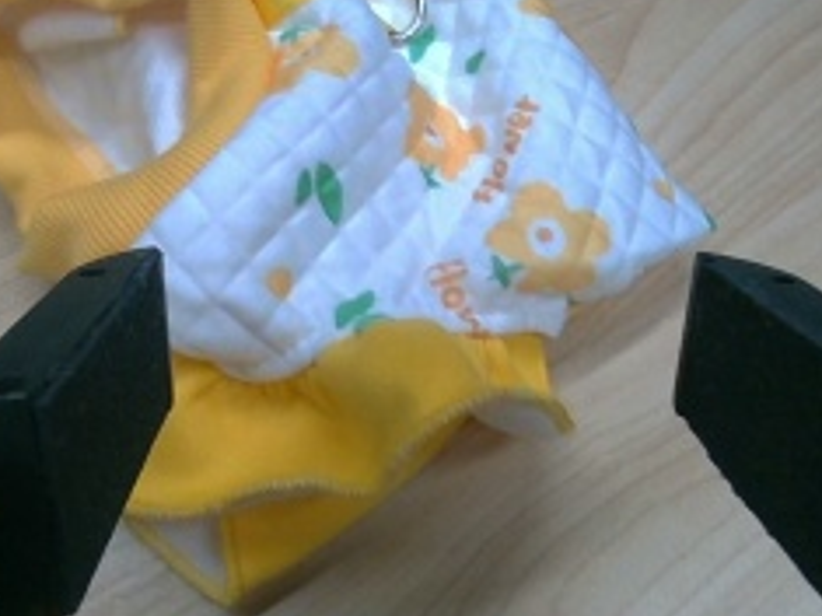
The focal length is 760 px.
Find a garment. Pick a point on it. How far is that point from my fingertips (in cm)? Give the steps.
Where the fingertips would meet: pixel (418, 306), depth ~ 11.4 cm
Garment: pixel (393, 187), depth ~ 18.0 cm
Ahead = object depth - fingertip depth = 18.0 - 11.4 = 6.6 cm
Right of the fingertips ~ 0.0 cm
Down from the fingertips ~ -2.4 cm
Straight-line distance = sqrt(ahead**2 + right**2 + down**2) = sqrt(6.6**2 + 0.0**2 + (-2.4)**2) = 7.0 cm
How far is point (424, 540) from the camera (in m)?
0.165
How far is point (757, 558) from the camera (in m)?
0.166
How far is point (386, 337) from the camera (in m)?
0.140
